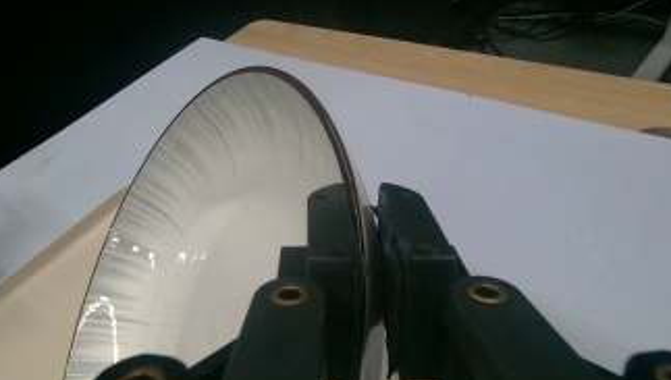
- can see the plate: true
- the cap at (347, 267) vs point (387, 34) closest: no cap in this image
